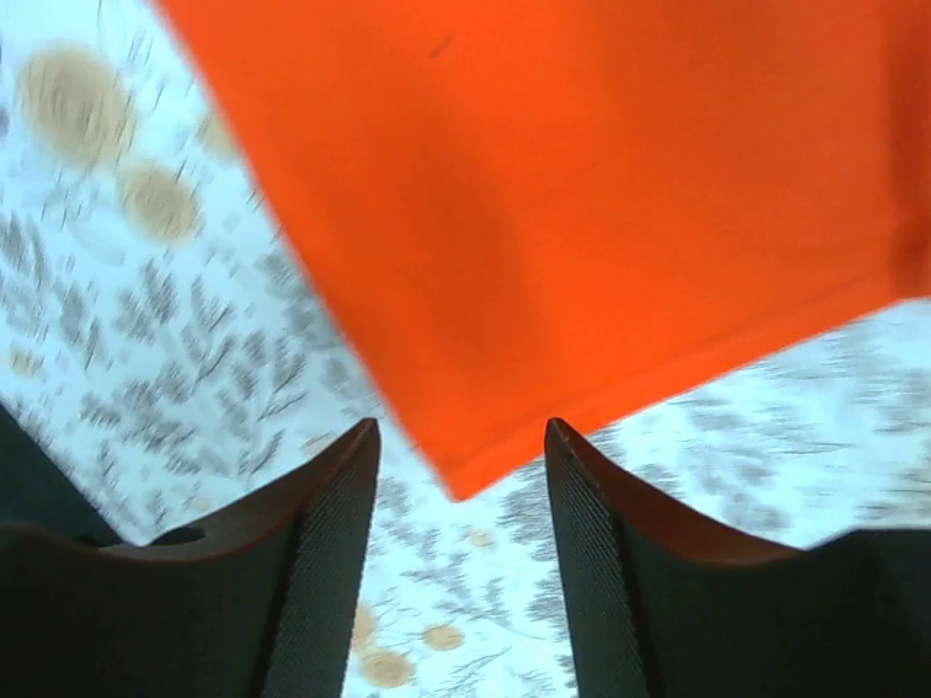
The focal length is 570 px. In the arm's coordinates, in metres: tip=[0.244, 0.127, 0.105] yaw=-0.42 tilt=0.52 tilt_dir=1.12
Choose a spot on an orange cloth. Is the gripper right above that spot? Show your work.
Orange cloth: pixel (568, 210)
Where the gripper would land: (459, 322)
Error right in the picture ≈ 0.043 m
Error up in the picture ≈ 0.046 m
Picture right, in the arm's axes = (cos(yaw), sin(yaw)) = (cos(-0.42), sin(-0.42)) = (0.913, -0.408)
Picture up, in the arm's axes = (-sin(yaw), cos(yaw)) = (0.408, 0.913)
Move = error right · picture right + error up · picture up = 0.043 · (0.913, -0.408) + 0.046 · (0.408, 0.913) = (0.058, 0.024) m
Goal = tip + move = (0.244, 0.127) + (0.058, 0.024) = (0.302, 0.151) m
Length of the move = √(0.058² + 0.024²) = 0.063 m
Lined up (within 0.02 m)? 0.063 ≥ 0.02, so no
